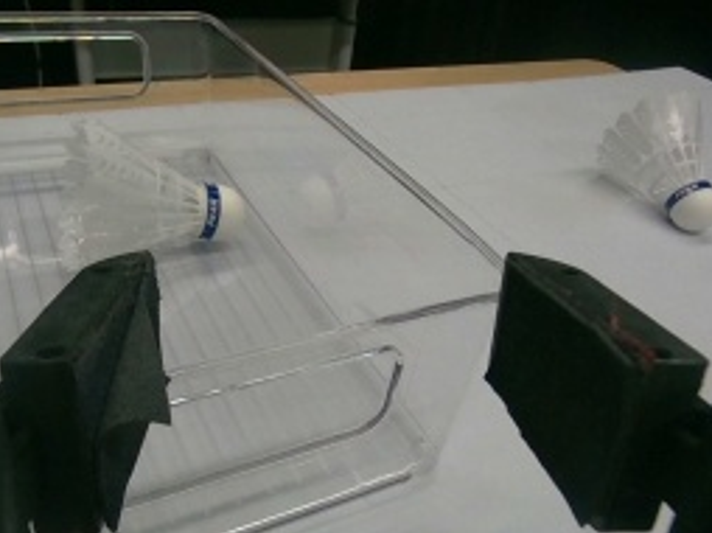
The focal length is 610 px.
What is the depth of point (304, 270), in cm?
28.6
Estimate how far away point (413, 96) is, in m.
0.483
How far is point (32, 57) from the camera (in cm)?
146.9
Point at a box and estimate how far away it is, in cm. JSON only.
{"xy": [329, 307], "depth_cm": 26.8}
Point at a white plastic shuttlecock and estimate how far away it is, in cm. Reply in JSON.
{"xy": [648, 150], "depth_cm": 36.2}
